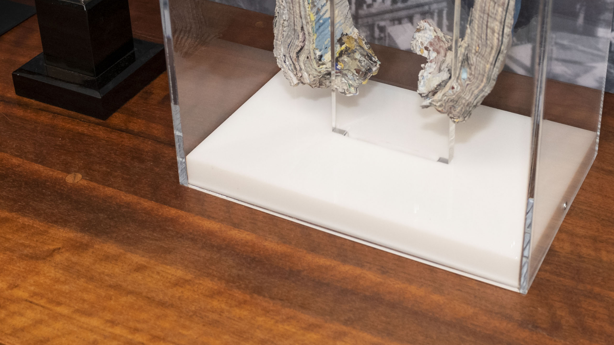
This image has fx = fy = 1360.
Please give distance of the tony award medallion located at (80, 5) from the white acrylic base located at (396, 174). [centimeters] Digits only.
26.5
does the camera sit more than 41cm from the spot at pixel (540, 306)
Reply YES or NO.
YES
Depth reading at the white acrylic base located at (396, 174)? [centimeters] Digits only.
90.3
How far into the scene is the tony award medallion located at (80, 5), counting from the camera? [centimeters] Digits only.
97.9
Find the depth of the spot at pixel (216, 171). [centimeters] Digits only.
91.3
